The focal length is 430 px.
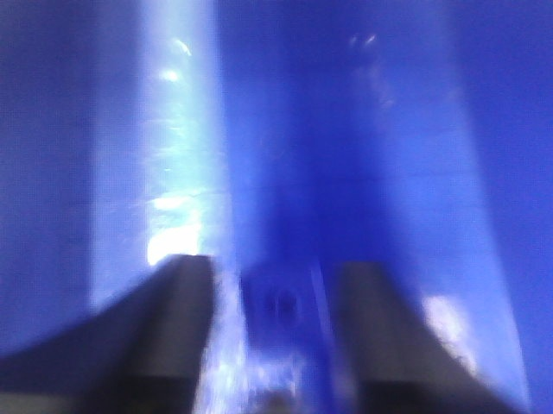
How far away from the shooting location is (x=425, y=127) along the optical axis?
1.058 feet

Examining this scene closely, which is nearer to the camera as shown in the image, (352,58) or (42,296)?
(42,296)

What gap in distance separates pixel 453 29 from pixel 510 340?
242mm

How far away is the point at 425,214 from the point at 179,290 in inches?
9.67

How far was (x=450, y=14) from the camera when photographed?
35.8cm

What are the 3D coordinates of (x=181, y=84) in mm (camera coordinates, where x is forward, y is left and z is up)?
(330, 66, 81)

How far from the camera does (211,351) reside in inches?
9.05

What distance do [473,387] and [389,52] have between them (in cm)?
30.2

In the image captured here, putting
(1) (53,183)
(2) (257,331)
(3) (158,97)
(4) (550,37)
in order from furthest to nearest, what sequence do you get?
(3) (158,97) → (1) (53,183) → (4) (550,37) → (2) (257,331)

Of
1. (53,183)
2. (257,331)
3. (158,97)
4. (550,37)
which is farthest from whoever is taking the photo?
(158,97)

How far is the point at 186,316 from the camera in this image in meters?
0.088

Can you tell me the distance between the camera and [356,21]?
1.109ft

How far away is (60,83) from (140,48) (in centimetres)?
6.9

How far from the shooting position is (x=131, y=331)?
2.88 inches

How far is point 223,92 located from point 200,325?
0.880ft

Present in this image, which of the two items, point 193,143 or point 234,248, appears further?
point 193,143

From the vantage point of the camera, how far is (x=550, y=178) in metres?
0.263

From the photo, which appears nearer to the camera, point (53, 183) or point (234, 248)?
point (234, 248)

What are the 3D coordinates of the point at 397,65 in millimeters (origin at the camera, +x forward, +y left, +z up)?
(323, -98, 94)

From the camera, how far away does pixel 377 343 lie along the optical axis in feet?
0.248

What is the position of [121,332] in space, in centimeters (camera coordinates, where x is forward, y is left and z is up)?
(7.2, 2.4, -2.4)

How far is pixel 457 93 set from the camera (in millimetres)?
342

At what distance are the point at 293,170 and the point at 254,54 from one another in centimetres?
10.6
